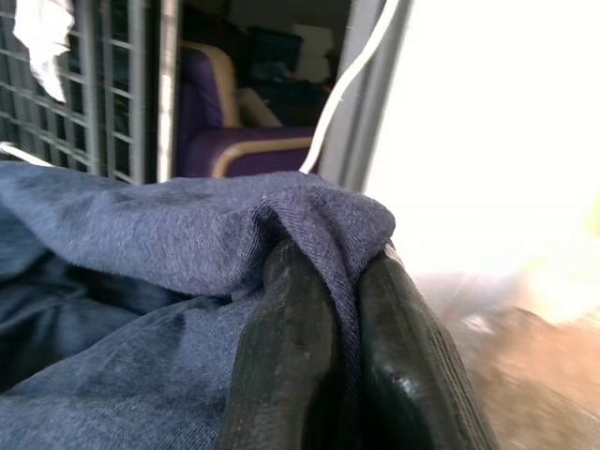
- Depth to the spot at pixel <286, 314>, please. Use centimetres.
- Approximately 6.1 cm.
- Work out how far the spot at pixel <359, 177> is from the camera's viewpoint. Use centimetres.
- About 71.6 cm from the camera.
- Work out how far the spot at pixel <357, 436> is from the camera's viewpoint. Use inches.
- The depth is 2.5 in.
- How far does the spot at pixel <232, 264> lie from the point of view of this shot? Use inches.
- That's 3.3 in.
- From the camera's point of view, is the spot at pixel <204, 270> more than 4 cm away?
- Yes
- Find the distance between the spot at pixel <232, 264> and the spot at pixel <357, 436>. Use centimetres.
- Somewhere around 4.2 cm.
